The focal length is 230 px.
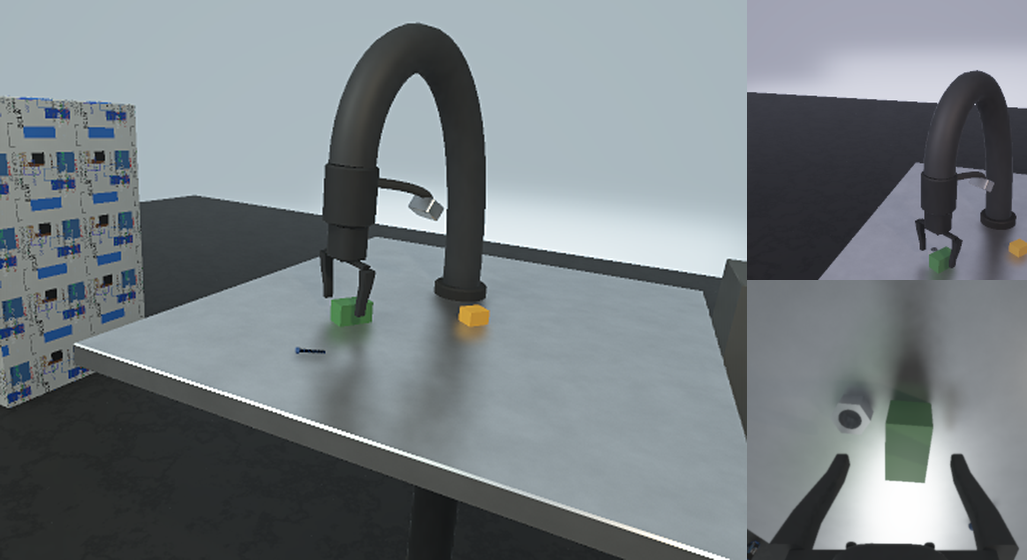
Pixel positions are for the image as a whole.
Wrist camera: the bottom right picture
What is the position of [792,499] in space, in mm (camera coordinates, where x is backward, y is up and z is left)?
(-250, -81, 95)

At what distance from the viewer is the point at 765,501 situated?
0.257m

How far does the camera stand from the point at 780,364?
0.166m

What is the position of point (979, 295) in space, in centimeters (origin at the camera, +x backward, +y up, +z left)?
(-12.5, 7.2, -5.4)

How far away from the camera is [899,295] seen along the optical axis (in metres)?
0.132

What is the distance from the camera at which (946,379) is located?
0.156 metres

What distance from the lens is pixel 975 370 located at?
15.0 cm

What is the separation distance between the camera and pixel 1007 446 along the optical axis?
0.182 metres

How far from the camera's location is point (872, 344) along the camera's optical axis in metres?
0.150

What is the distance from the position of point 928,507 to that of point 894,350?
0.165 meters

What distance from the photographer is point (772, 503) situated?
25.7 cm

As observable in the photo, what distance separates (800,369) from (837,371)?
0.026 metres

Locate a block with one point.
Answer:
[908, 441]
